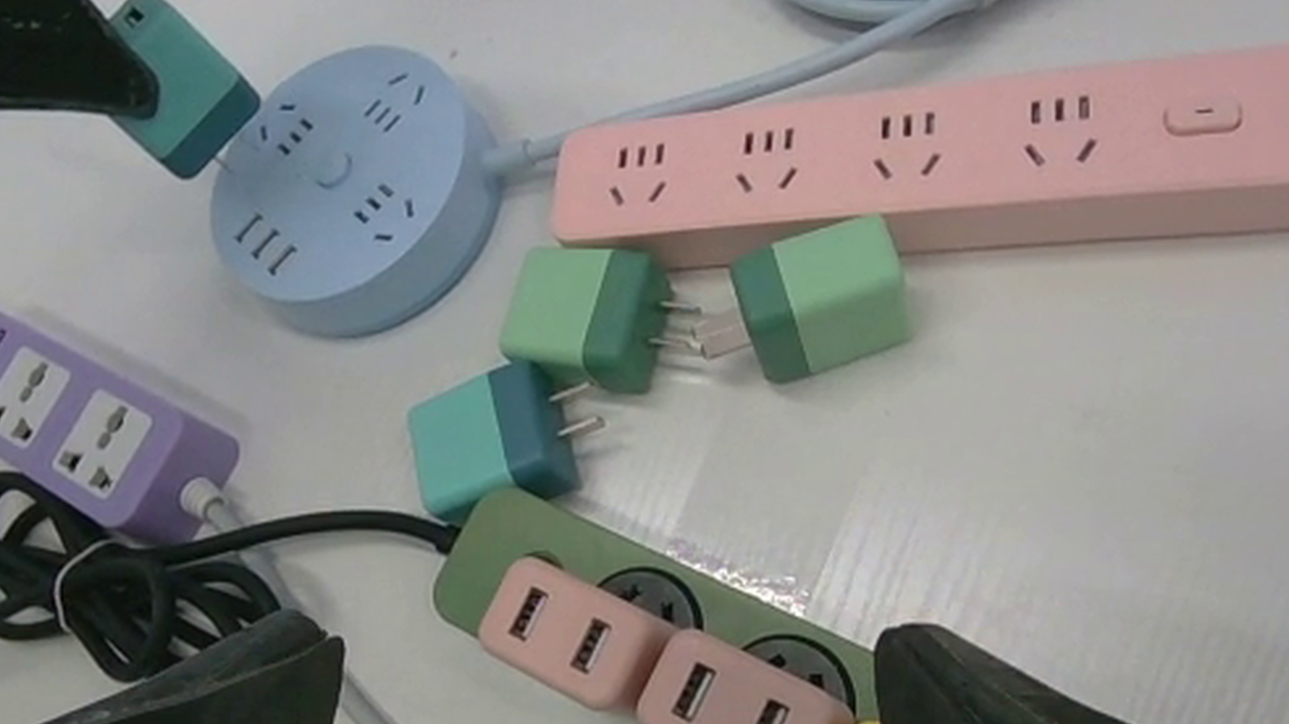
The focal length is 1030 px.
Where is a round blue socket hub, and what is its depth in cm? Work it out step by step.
Location: (355, 195)
Edge pixels: (260, 292), (461, 92)
Size in the image = √((461 − 260)² + (292 − 92)²) = 284 px
True size ≈ 10.1 cm
Depth = focal length × true size ÷ size in the image = 1030 × 10.1 ÷ 284 = 36.6 cm
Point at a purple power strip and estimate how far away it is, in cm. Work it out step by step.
Location: (98, 442)
Edge pixels: (32, 477), (96, 362)
Size in the image = √((96 − 32)² + (477 − 362)²) = 132 px
True size ≈ 4.8 cm
Depth = focal length × true size ÷ size in the image = 1030 × 4.8 ÷ 132 = 37.5 cm
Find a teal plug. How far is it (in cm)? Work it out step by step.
Location: (497, 431)
Edge pixels: (415, 462), (564, 421)
Size in the image = √((564 − 415)² + (462 − 421)²) = 155 px
True size ≈ 4.9 cm
Depth = focal length × true size ÷ size in the image = 1030 × 4.9 ÷ 155 = 32.6 cm
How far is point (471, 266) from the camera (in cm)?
37.5
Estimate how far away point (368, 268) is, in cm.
35.5
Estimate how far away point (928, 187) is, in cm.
29.6
